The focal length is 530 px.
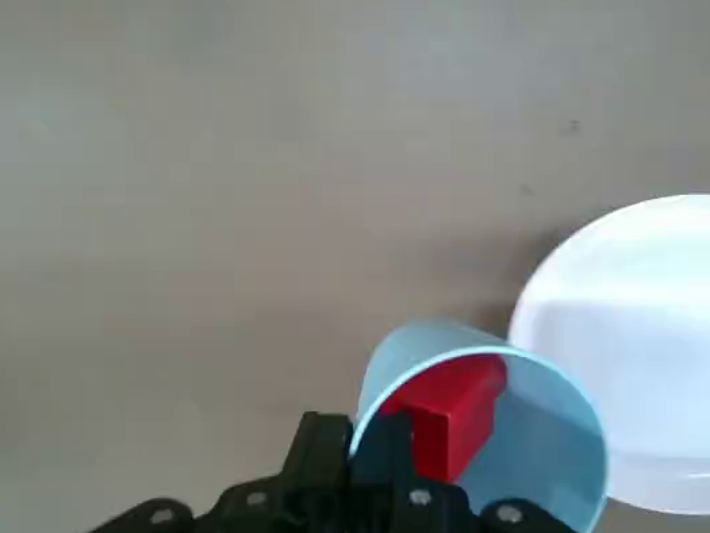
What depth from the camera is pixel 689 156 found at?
261mm

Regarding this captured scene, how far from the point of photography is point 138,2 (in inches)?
13.74

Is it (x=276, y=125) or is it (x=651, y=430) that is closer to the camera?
(x=651, y=430)

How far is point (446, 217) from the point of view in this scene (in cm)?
31.1

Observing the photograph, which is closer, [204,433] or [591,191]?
[591,191]

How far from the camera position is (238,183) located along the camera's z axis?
0.354 metres

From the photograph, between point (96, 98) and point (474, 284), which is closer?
point (474, 284)

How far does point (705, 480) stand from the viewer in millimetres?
281

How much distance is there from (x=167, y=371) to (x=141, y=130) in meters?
0.180

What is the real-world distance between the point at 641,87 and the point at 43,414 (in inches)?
20.41

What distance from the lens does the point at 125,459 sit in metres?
0.449

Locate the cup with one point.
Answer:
[501, 425]

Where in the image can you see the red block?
(452, 405)

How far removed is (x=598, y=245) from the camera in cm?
27.3

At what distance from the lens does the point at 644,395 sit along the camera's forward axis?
28.6 centimetres

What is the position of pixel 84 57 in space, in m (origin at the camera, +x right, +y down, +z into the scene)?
(-0.185, -0.144, 0.372)

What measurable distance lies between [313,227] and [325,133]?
0.060 m

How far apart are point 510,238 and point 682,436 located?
0.489 ft

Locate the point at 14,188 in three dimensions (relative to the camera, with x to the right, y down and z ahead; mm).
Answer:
(-263, -60, 422)
